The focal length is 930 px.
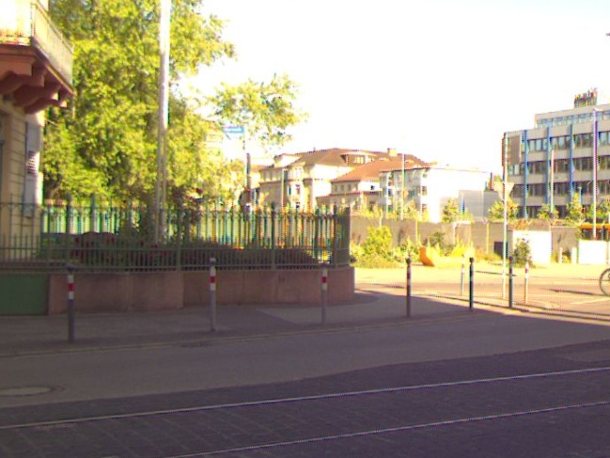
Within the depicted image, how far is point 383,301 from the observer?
17.7m

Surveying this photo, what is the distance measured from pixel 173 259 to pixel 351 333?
4735 mm

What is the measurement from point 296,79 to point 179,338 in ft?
163

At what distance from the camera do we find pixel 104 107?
54.6 meters

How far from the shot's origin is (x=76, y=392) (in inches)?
317

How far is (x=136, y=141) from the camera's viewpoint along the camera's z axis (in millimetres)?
58107

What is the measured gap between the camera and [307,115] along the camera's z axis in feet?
204

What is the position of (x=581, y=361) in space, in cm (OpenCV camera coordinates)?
(292, 136, 948)

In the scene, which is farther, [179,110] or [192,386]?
[179,110]

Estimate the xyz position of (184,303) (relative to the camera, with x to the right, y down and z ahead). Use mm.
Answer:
(-2008, 1238, 16662)

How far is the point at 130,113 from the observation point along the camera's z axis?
58169mm

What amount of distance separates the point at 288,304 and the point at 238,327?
2905 mm

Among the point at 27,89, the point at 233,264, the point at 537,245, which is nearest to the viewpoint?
the point at 233,264

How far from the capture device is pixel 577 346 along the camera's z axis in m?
10.6

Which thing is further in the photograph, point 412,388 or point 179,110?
point 179,110

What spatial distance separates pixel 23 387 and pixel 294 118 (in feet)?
177

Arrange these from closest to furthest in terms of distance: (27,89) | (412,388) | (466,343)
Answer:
(412,388) → (466,343) → (27,89)

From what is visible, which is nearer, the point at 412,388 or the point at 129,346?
the point at 412,388

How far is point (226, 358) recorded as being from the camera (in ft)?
34.7

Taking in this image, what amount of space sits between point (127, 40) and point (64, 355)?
43.7m

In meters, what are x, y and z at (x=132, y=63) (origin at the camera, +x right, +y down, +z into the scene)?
(-10.05, -9.56, 58.14)

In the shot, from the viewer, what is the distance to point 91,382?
9.08 m

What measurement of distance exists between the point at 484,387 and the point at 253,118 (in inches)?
2085
